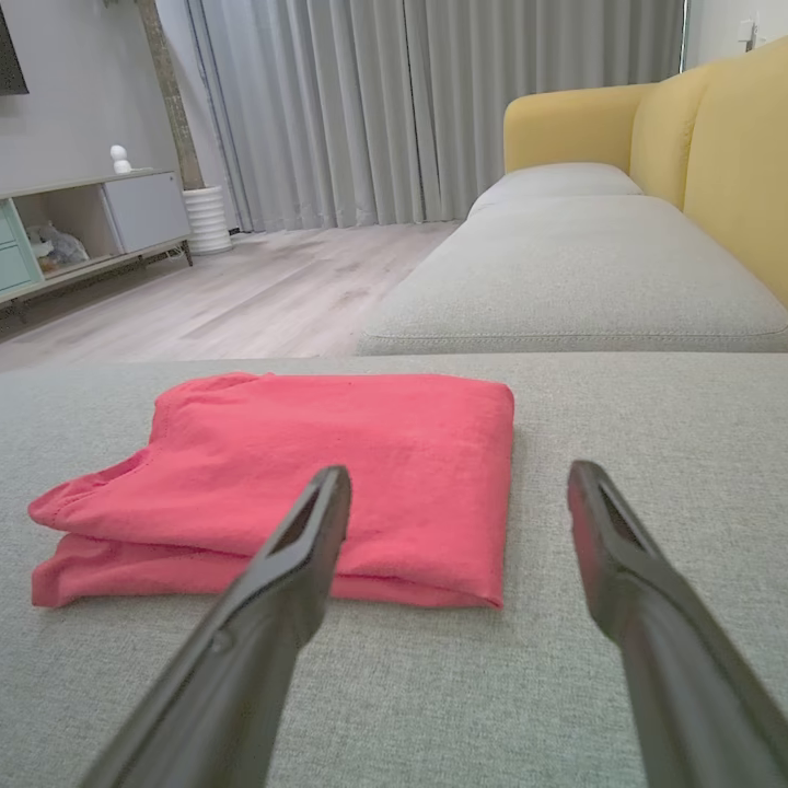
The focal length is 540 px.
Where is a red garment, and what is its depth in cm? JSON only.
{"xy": [166, 518], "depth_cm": 23.5}
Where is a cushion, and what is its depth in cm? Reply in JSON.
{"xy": [569, 271], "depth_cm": 72.2}
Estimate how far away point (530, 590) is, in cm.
22.2
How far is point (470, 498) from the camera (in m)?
0.234
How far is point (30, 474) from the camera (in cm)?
33.7
